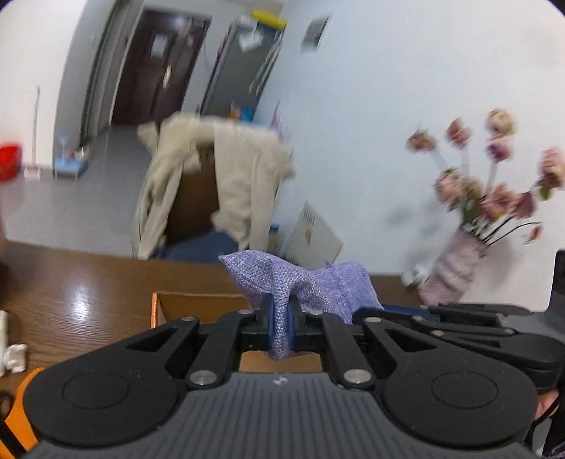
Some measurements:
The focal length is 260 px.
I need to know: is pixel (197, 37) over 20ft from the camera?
No.
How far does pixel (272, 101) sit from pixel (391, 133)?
In the real scene, pixel (391, 133) and pixel (272, 101) are separated by 5.1ft, point to point.
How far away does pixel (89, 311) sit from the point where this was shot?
Pixel (89, 311) is at a depth of 1.0ft.
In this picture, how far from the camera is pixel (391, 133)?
Pixel (391, 133) is at a depth of 3.3ft.
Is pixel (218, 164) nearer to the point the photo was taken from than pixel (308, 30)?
Yes.
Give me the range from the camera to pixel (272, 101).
The range from the camera to pixel (272, 101) is 7.3ft.
